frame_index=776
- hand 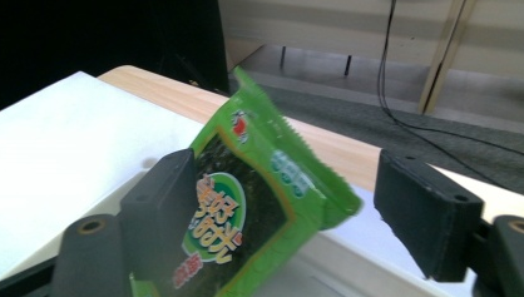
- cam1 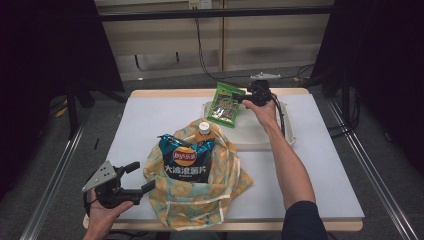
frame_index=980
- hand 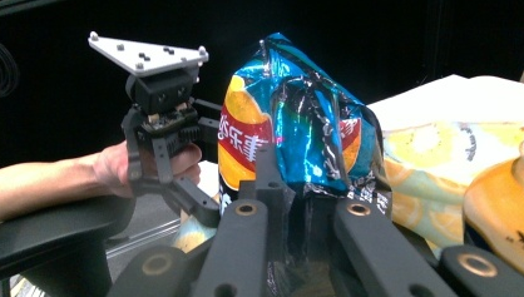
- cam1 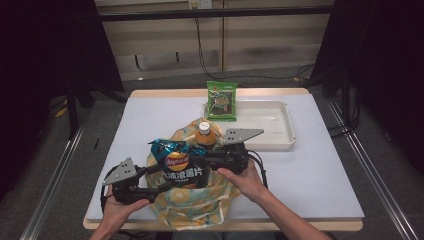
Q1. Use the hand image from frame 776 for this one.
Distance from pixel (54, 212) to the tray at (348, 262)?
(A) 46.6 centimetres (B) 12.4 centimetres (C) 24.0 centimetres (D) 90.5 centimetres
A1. C

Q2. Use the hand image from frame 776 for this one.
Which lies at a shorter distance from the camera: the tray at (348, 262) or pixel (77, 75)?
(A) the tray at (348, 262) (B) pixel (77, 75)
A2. A

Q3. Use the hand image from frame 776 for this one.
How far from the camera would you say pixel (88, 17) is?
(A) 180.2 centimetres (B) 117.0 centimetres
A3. B

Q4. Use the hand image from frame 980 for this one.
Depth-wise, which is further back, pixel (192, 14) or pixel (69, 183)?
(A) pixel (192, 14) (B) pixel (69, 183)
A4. A

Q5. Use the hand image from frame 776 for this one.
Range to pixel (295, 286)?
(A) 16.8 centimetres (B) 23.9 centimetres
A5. A

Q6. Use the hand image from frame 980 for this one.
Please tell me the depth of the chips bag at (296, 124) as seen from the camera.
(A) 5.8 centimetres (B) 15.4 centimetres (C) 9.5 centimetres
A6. C

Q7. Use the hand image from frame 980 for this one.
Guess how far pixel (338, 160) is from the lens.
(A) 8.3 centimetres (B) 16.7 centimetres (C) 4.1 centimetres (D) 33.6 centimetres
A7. A

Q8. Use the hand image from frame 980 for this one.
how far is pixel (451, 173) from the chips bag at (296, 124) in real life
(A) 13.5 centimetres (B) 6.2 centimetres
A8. A

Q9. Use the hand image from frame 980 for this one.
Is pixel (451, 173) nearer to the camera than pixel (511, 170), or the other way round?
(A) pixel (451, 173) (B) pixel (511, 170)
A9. B

